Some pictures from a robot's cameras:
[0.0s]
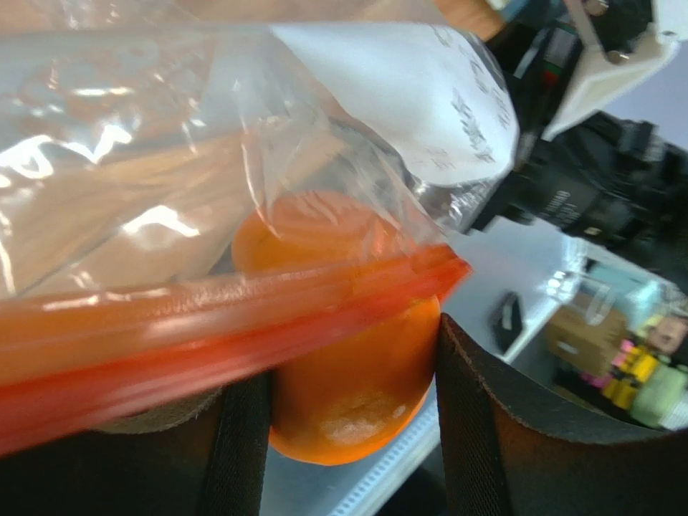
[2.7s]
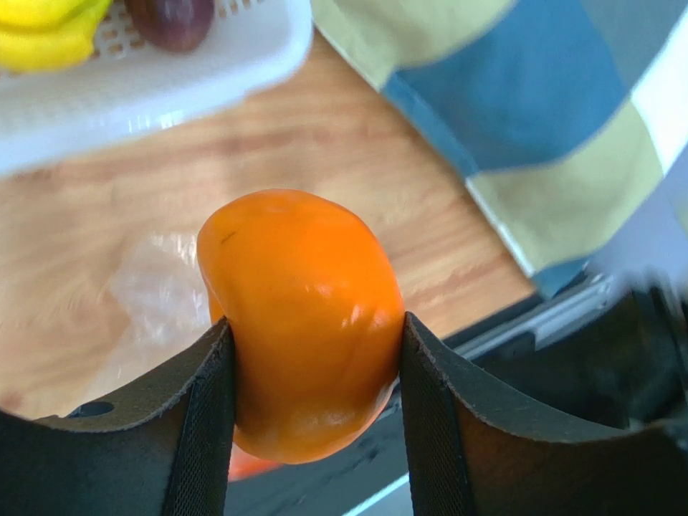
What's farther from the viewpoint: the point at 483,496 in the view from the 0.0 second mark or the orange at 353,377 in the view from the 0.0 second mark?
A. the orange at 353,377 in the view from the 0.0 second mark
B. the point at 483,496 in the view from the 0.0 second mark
A. the orange at 353,377 in the view from the 0.0 second mark
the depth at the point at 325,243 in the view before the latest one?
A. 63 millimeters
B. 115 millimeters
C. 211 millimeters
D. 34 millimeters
B. 115 millimeters
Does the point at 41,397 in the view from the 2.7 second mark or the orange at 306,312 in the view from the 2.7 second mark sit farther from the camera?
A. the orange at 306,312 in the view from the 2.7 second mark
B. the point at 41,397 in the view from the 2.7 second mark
B. the point at 41,397 in the view from the 2.7 second mark
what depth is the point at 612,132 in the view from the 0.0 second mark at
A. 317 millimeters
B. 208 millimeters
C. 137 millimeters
B. 208 millimeters
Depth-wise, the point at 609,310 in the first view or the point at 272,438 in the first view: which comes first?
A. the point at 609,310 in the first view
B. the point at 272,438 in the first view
B. the point at 272,438 in the first view
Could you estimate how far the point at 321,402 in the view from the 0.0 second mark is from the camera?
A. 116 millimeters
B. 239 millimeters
A. 116 millimeters
